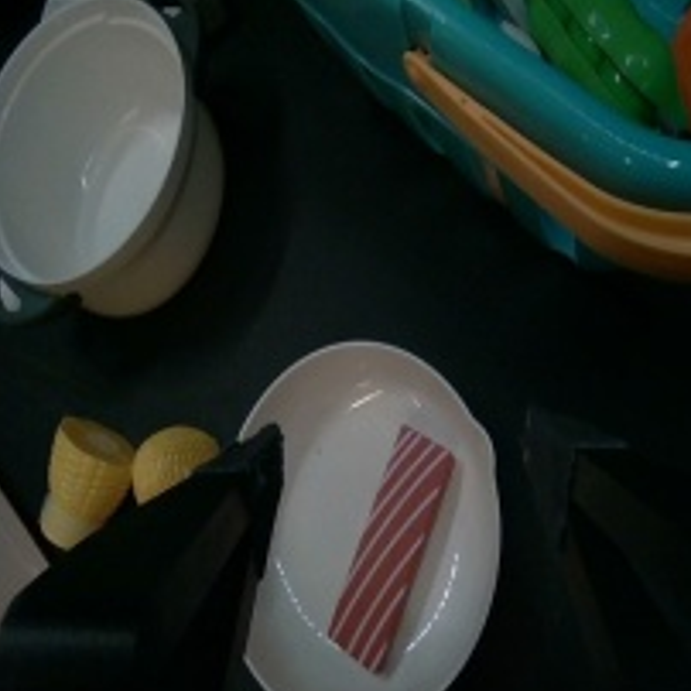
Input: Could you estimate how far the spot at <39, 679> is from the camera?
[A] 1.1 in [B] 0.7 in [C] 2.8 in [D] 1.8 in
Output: C
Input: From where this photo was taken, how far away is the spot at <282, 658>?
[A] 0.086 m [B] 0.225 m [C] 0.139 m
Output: B
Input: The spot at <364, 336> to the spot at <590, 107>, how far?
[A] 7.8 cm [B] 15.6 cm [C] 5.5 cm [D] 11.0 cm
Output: B
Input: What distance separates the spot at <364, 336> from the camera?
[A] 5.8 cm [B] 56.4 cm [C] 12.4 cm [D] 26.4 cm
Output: D
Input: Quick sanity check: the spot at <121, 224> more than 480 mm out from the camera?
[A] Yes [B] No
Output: B
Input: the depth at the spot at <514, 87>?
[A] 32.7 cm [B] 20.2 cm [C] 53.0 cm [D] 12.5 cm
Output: D
